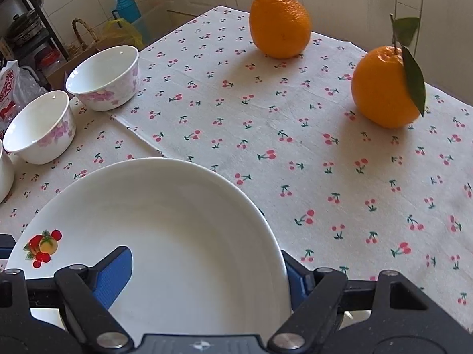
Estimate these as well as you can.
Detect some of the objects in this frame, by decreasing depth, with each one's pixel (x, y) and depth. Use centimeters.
- metal cooking pot: [24, 27], 119.1 cm
- white floral bowl: [106, 80], 40.7 cm
- white floral bowl: [44, 129], 38.4 cm
- orange fruit: [379, 91], 22.6 cm

